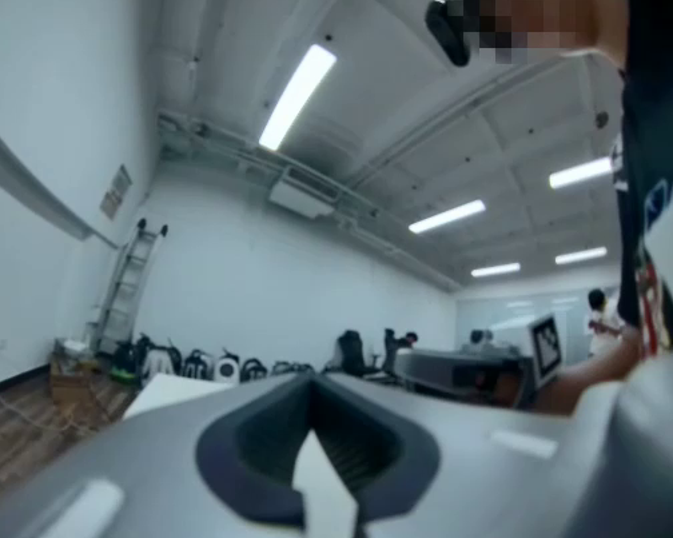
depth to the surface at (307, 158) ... 2.9 meters.
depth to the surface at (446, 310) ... 6.1 meters.
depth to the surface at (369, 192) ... 3.8 meters.
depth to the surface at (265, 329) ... 2.8 meters.
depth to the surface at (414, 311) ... 5.0 meters.
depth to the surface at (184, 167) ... 2.4 meters.
